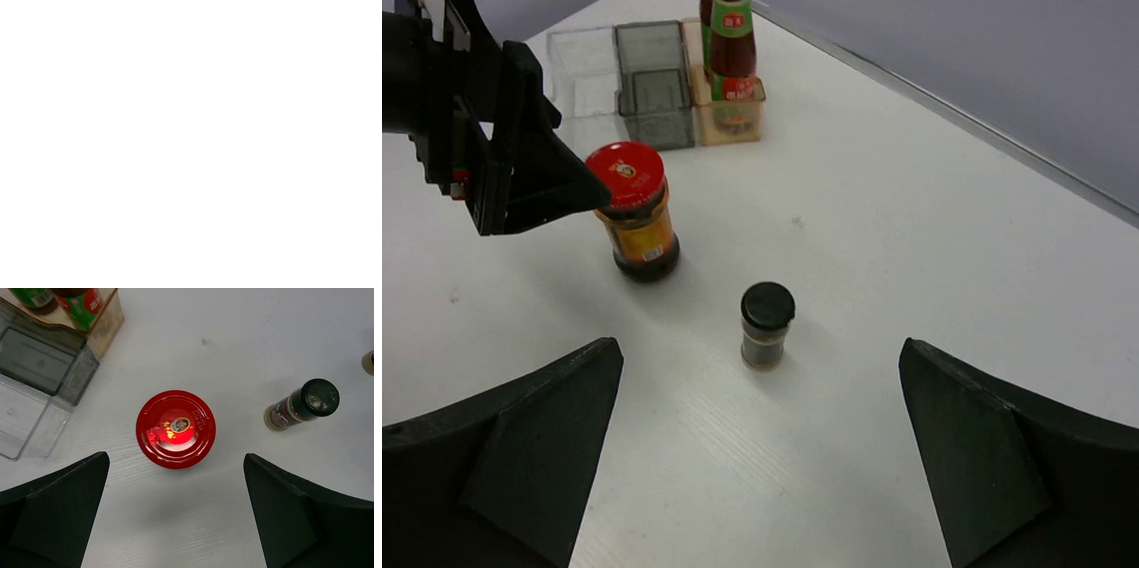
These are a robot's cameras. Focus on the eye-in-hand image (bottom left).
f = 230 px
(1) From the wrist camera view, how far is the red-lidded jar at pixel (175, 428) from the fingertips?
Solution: 38 mm
